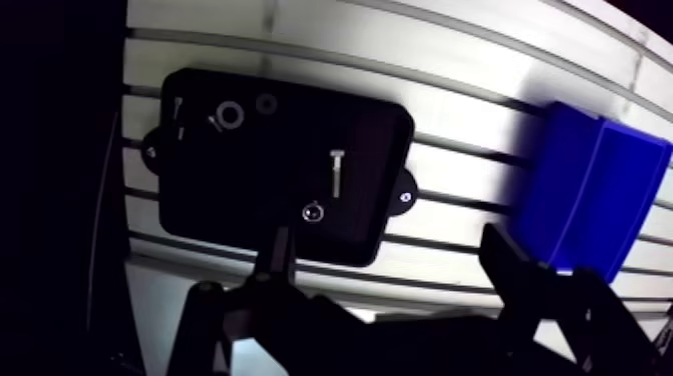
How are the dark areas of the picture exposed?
Very dark, with little detail.
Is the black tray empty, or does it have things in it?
It has a few small metal parts in it.
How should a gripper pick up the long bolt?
It should grip the bolt gently across its shaft and lift it straight up.
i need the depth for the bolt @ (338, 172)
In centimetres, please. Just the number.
30.9
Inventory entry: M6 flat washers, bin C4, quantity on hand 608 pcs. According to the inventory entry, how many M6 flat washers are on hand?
There are 608 pcs on hand.
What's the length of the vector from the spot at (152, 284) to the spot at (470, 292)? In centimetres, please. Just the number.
34.3
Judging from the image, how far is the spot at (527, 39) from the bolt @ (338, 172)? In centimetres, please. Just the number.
19.8
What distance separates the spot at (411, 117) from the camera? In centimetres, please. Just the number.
29.1
